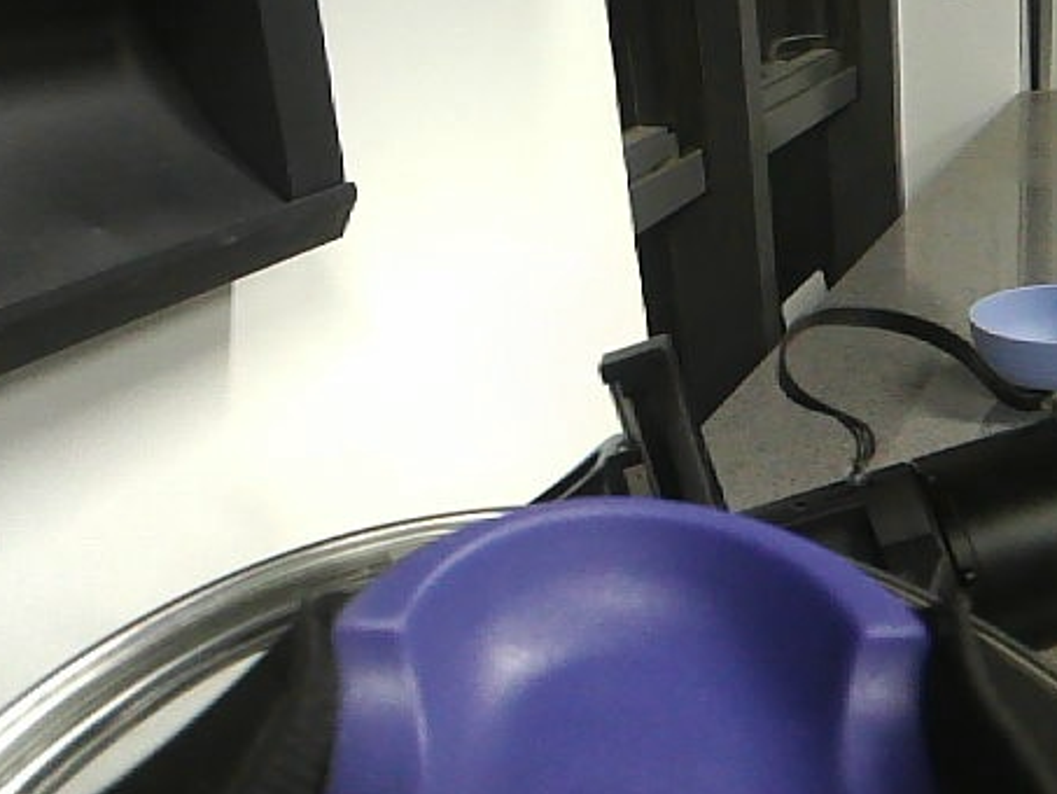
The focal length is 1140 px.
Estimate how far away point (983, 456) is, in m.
0.307
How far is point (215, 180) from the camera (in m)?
0.443
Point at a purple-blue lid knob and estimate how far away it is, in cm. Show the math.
Location: (628, 741)
Edges: (339, 730), (920, 730)
Size in pixels = 920 - 339 = 581 px
Real size: about 4.6 cm
Depth = focal length * real size / size in pixels = 1140 * 4.6 / 581 = 9.0 cm
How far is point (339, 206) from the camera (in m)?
0.480
